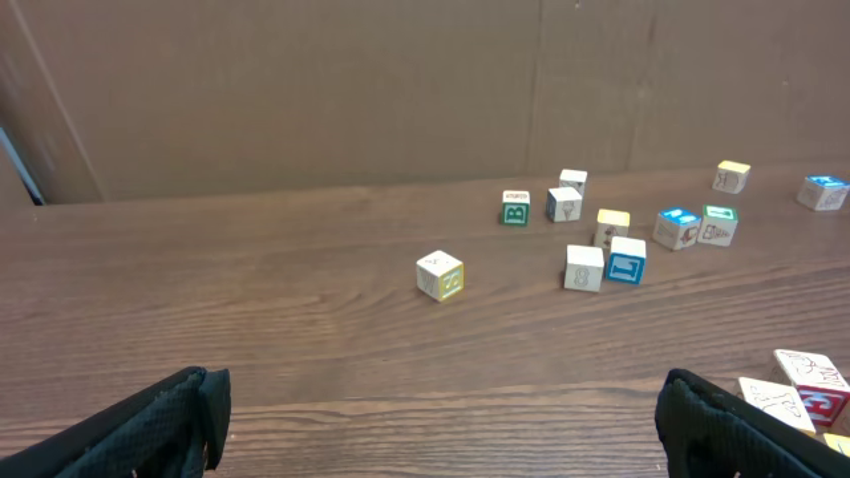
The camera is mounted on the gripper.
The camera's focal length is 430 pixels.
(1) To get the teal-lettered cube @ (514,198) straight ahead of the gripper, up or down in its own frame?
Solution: Down
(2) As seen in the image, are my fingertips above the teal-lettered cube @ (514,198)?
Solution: No
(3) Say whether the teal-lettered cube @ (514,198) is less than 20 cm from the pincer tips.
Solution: No
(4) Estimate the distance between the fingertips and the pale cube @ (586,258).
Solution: 31.9 cm
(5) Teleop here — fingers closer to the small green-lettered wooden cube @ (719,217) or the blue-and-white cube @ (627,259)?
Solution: The blue-and-white cube
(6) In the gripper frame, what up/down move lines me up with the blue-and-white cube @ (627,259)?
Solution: 11.1 cm down
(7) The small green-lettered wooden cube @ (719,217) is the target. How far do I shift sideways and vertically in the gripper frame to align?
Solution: 29.3 cm right and 9.6 cm down
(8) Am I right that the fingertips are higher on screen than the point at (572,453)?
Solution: Yes
